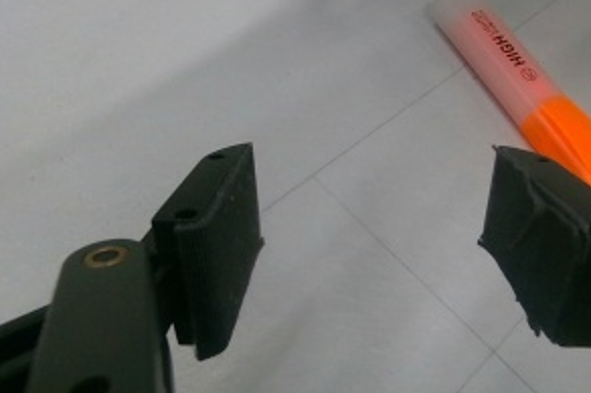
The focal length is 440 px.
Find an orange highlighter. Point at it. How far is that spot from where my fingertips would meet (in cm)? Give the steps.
Where the fingertips would meet: pixel (363, 201), depth ≈ 10.8 cm
Orange highlighter: pixel (533, 86), depth ≈ 18.7 cm
Ahead = object depth - fingertip depth = 18.7 - 10.8 = 7.9 cm
Right of the fingertips ≈ 7.6 cm
Down from the fingertips ≈ -5.3 cm
Distance = √(ahead² + right² + down²) = √(7.9² + 7.6² + (-5.3)²) = 12.2 cm
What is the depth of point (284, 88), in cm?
19.5
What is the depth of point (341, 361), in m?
0.14
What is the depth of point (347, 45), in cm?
21.0
